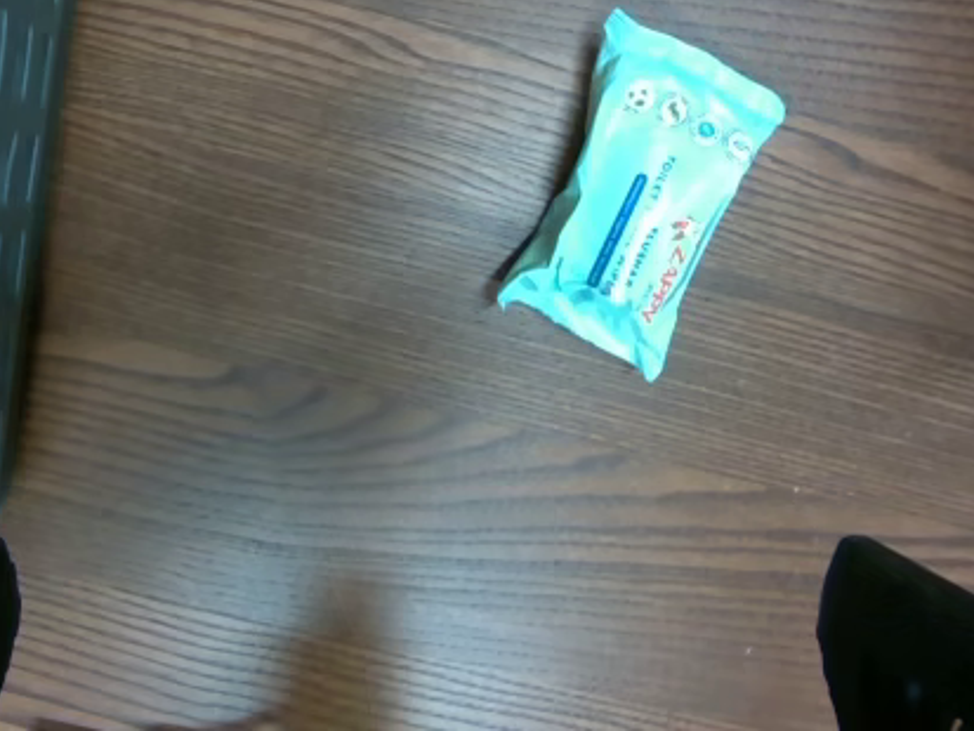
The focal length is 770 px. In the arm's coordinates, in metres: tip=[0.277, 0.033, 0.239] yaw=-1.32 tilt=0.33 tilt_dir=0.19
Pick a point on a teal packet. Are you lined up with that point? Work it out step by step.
Teal packet: pixel (682, 121)
Where the gripper would land: (393, 313)
Offset right in the image ~ 0.114 m
Offset up in the image ~ 0.081 m
Image right, in the arm's axes = (cos(yaw), sin(yaw)) = (cos(-1.32), sin(-1.32)) = (0.248, -0.969)
Image up, in the arm's axes = (-sin(yaw), cos(yaw)) = (0.969, 0.248)
Move = offset right * image right + offset up * image up = 0.114 * (0.248, -0.969) + 0.081 * (0.969, 0.248) = (0.107, -0.090) m
Target = tip + move = (0.277, 0.033) + (0.107, -0.090) = (0.384, -0.057) m
Length of the move = sqrt(0.107**2 + (-0.090)**2) = 0.140 m
Lined up (within 0.02 m)? 0.140 >= 0.02, so no
